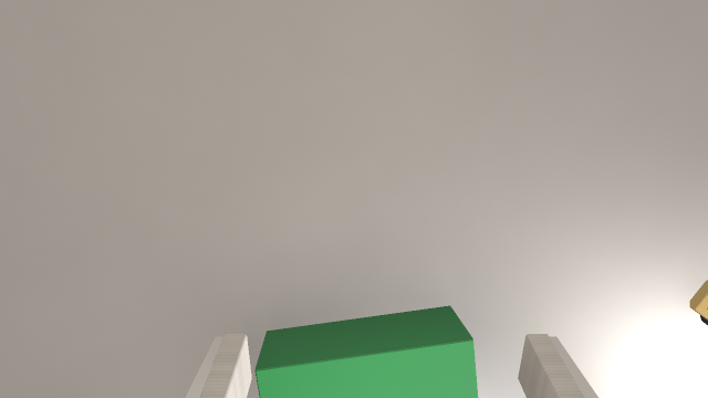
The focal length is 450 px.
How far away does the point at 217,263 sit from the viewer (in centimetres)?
16.2

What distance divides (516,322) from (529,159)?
2.45 inches

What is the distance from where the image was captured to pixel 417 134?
15.9cm

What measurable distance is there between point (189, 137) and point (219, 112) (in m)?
0.014

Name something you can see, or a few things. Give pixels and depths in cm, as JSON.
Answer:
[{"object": "block", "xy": [371, 358], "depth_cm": 14.1}]

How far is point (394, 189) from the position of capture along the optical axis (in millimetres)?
162

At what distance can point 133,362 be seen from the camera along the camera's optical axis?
16.6 cm

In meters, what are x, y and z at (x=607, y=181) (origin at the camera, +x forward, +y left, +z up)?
(0.166, -0.093, 0.006)

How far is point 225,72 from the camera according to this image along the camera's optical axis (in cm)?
15.2

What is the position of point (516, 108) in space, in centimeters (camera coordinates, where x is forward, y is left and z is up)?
(16.0, -5.7, 3.2)

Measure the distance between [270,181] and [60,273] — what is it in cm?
8.1

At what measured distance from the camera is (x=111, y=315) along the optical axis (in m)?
0.163

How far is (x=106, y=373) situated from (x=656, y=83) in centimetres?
22.6

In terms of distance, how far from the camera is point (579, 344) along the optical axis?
0.575ft

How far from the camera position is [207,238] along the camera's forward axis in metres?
0.161
